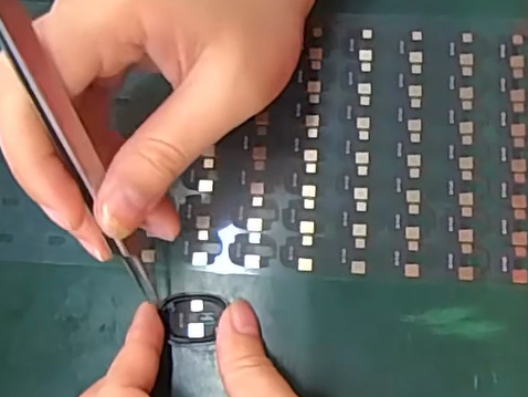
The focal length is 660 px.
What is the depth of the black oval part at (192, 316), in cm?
25.4
